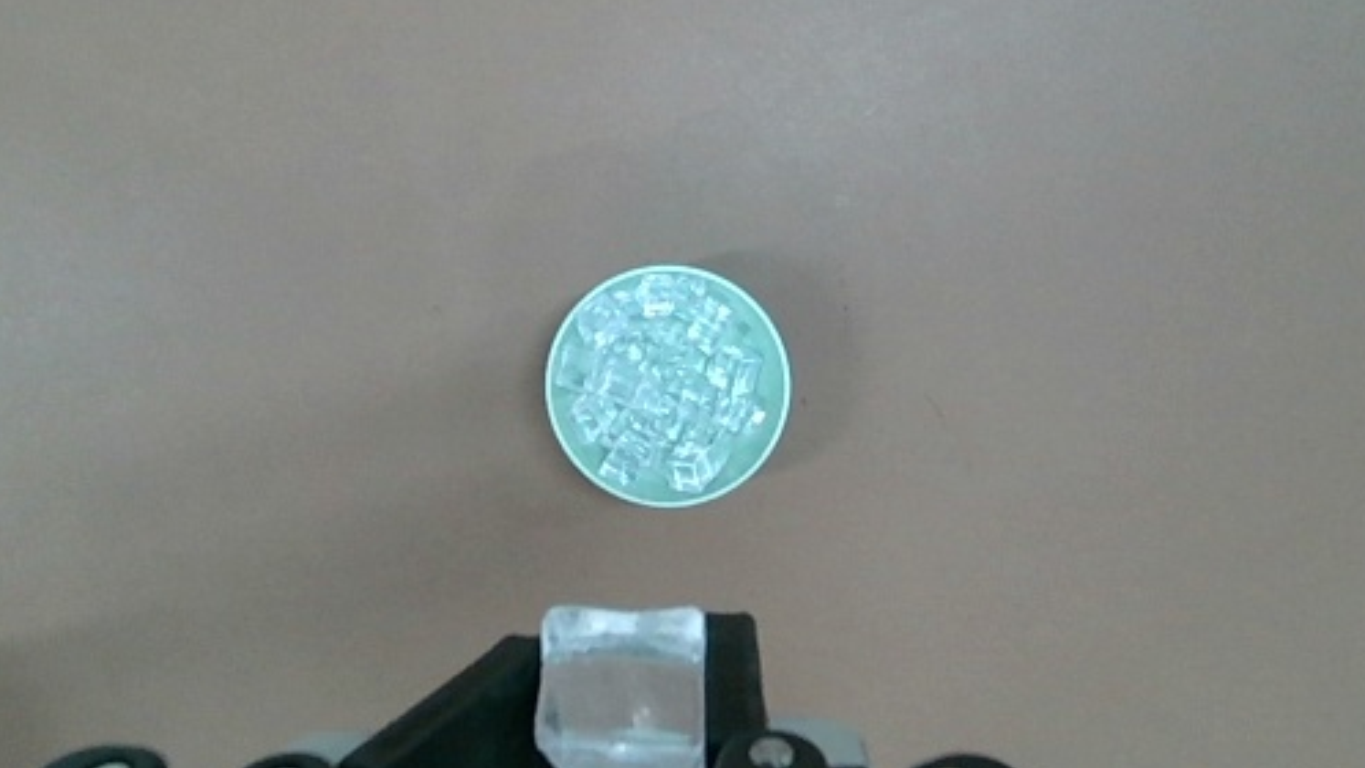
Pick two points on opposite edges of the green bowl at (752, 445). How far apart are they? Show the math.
Real span ≈ 13.5 cm
Edge pixels: (546, 385), (790, 385)
Apparent span = 790 - 546 = 244 px
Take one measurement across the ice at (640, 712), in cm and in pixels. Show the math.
Real span ≈ 2.1 cm
Edge pixels: (538, 711), (703, 713)
Apparent span = sqrt((703 - 538)^2 + (713 - 711)^2) = 165 px
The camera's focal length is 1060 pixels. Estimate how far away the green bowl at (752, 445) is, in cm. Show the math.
Depth = focal length * real span / apparent span = 1060 * 13.5 / 244 = 58.6 cm
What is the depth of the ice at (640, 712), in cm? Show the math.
Depth = focal length * real span / apparent span = 1060 * 2.1 / 165 = 13.5 cm
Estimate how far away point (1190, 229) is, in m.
0.62
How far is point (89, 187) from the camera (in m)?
0.63
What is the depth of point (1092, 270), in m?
0.62
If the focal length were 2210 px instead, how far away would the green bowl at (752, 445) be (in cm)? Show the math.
Depth = focal length * real span / apparent span = 2210 * 13.5 / 244 = 122.3 cm
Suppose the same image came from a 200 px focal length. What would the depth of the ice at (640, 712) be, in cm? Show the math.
Depth = focal length * real span / apparent span = 200 * 2.1 / 165 = 2.5 cm
